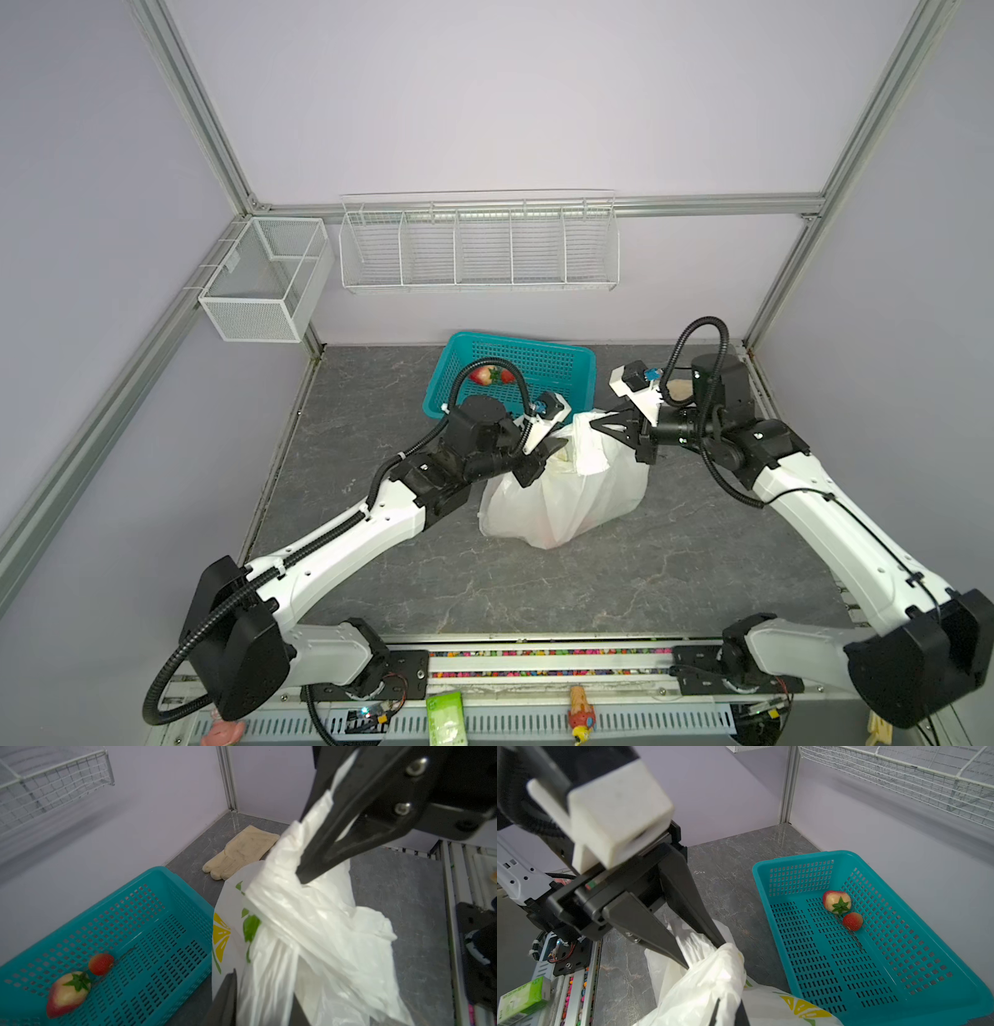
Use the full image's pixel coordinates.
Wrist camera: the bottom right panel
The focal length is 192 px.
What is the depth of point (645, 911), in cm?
12.9
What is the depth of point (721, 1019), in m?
0.070
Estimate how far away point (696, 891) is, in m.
0.146
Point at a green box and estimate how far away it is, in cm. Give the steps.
Pixel: (524, 997)
Edges: (515, 989), (529, 1014)
Span in the image = √((529 - 515)² + (1014 - 989)²) = 29 px
Physical span ≈ 5.7 cm
Depth = focal length · physical span / span in the image = 192 · 5.7 / 29 = 37.7 cm
